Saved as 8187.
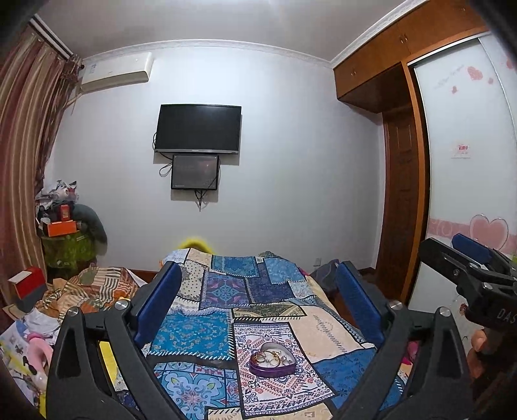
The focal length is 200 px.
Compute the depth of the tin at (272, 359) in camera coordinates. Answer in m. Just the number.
0.35
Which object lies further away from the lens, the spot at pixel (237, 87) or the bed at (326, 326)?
spot at pixel (237, 87)
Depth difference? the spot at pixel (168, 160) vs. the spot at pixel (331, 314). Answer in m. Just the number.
0.98
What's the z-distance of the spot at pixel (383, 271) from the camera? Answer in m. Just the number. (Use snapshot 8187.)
1.96
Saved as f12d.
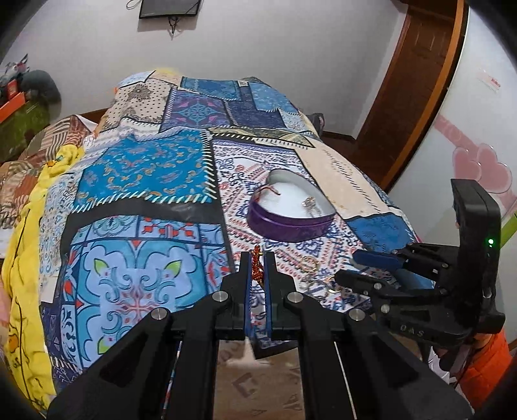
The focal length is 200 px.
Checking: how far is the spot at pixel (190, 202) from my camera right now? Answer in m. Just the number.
0.23
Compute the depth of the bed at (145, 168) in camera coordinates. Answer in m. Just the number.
0.25
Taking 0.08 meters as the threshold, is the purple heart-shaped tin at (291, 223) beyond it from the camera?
yes
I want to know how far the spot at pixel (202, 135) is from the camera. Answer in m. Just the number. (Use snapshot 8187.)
1.56
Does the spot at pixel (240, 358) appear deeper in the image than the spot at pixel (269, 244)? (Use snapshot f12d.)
no
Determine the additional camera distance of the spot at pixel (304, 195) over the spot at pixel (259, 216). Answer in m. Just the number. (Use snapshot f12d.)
0.05
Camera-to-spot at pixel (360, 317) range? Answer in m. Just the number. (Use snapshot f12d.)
0.06
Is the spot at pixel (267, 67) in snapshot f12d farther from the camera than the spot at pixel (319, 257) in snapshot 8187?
no
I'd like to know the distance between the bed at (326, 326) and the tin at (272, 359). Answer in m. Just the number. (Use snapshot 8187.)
0.24
